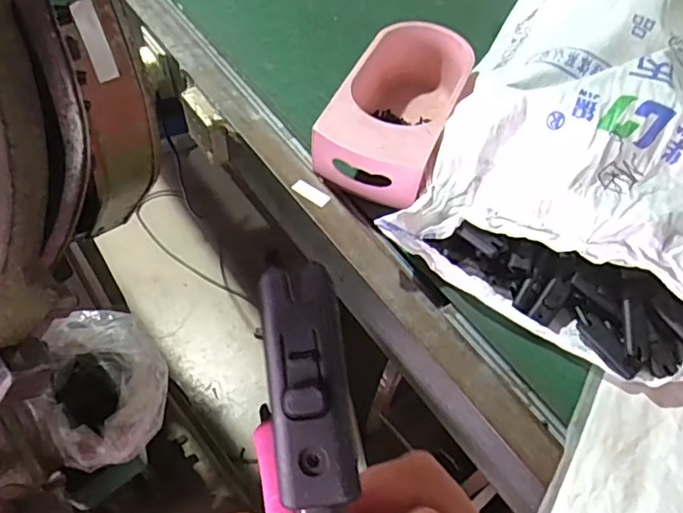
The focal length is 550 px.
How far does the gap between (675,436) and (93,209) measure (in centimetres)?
70.6

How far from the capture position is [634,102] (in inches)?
23.76

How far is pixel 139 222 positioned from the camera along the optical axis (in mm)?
1649

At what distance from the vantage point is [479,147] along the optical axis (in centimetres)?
64.4

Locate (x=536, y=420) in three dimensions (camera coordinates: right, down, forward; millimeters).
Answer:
(202, 170, 576)

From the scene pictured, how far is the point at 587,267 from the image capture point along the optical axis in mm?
640

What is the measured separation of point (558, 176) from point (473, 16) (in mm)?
516

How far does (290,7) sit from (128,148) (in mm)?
509

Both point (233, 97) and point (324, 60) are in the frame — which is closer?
point (233, 97)

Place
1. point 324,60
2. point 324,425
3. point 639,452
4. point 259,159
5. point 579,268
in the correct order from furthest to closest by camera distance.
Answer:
point 324,60 > point 259,159 > point 579,268 > point 639,452 > point 324,425

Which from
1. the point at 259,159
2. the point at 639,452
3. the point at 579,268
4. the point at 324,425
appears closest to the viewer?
the point at 324,425

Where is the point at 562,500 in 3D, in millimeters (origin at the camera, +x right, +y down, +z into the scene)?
(210, 232, 527)

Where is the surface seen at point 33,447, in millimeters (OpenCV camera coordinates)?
(-280, 174, 504)

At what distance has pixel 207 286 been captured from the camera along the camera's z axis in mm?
1555

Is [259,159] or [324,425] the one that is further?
[259,159]

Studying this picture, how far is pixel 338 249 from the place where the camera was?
0.68m

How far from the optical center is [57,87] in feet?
0.61

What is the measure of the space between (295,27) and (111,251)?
3.061 feet

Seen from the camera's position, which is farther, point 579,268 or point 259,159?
point 259,159

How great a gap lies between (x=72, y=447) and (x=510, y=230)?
0.50 metres

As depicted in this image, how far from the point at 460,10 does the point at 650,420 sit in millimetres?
750

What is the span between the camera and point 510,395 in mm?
583

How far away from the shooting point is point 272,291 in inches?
7.38
